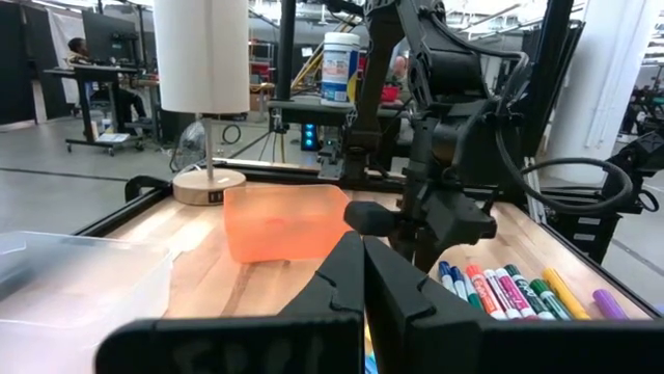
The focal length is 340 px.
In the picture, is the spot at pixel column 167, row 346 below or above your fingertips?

below

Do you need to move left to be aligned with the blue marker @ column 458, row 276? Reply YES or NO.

NO

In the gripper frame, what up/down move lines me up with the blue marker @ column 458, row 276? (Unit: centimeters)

16.6 cm down

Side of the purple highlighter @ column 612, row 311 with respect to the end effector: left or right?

right

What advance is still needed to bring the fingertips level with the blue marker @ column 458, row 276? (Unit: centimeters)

22.7 cm

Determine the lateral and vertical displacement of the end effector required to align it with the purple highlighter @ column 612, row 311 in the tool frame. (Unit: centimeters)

27.1 cm to the right; 17.4 cm down

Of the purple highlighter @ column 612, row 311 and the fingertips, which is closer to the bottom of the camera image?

the purple highlighter @ column 612, row 311

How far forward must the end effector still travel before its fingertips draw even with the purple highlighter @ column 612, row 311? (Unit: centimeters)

17.9 cm

